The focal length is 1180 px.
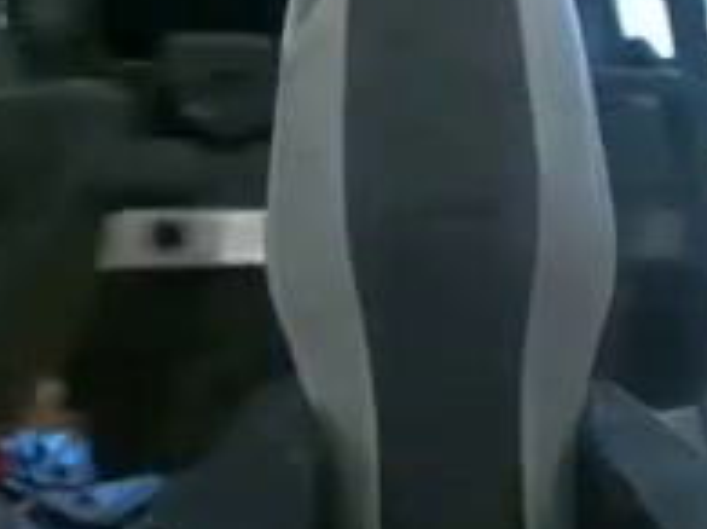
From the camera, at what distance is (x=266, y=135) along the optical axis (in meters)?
0.196

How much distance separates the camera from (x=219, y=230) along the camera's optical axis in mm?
181

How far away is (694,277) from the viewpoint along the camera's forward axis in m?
0.205

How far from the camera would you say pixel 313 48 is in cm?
10.0

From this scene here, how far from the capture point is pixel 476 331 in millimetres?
94

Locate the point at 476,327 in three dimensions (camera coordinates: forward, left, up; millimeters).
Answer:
(94, -10, -5)

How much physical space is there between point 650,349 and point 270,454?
0.127m

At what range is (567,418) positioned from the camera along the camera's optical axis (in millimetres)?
94

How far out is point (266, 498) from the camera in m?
0.081

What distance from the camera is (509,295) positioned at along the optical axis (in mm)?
95

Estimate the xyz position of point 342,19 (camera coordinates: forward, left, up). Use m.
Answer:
(0.098, 0.001, 0.020)

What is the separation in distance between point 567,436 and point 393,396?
0.014 meters

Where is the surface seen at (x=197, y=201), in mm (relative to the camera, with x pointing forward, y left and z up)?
(182, 24, 10)

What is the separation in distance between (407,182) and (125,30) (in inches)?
4.93

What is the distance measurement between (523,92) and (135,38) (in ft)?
0.411

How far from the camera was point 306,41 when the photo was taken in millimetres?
101
